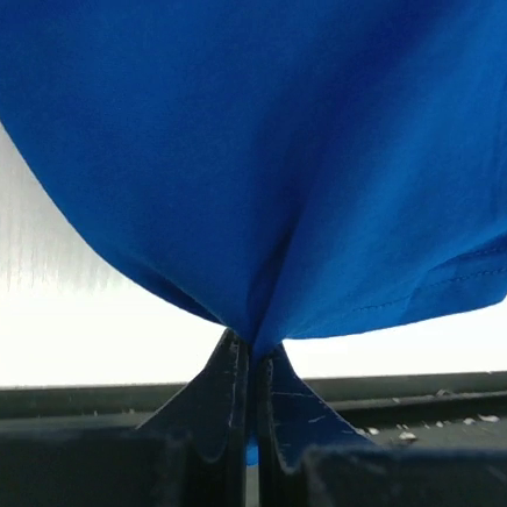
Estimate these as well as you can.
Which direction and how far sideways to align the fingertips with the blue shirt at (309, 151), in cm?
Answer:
right by 1.6 centimetres
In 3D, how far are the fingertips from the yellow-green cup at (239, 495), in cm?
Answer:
no yellow-green cup in this image
